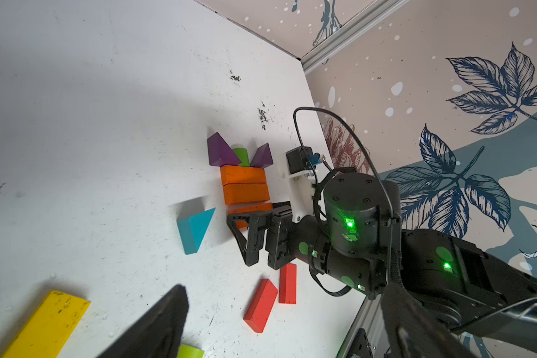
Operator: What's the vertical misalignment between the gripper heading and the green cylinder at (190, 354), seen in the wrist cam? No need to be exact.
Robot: You need 18cm down.
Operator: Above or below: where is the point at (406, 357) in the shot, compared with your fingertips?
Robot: The point at (406, 357) appears below the fingertips in the shot.
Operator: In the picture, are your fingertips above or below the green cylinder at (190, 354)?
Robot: In the picture, the fingertips are above the green cylinder at (190, 354).
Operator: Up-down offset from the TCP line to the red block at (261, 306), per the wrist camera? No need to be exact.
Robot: Jog 22cm down.
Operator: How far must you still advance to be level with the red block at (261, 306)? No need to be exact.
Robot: 13cm in the pointing direction.
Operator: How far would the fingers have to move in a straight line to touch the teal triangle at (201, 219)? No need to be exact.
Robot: Approximately 20cm.
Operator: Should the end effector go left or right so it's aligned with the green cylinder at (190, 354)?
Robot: Left, I think.
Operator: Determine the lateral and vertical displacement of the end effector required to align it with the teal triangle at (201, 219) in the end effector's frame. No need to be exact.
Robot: It's 10cm left and 8cm down in the gripper's frame.
